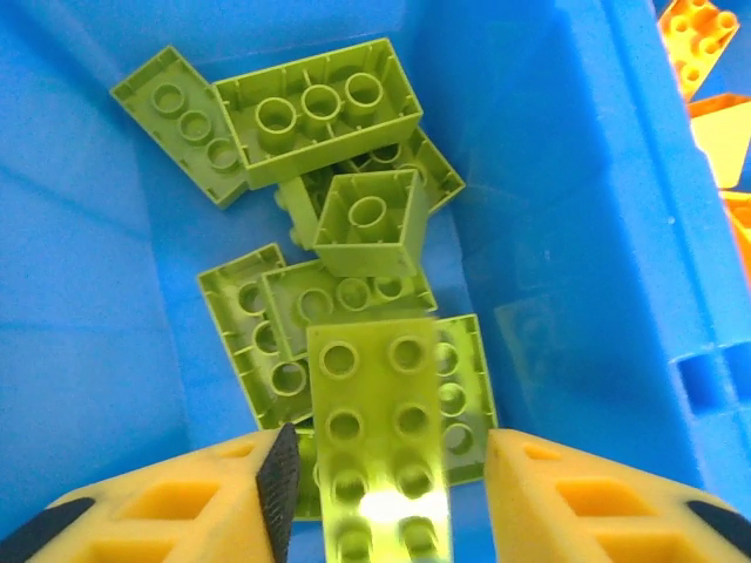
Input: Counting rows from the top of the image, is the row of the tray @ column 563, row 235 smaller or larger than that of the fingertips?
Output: smaller
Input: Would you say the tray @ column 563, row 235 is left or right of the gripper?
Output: right
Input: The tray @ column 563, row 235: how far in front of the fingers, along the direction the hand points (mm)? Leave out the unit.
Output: 43
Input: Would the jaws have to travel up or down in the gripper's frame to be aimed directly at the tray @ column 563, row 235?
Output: up
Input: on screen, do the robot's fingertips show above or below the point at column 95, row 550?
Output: above
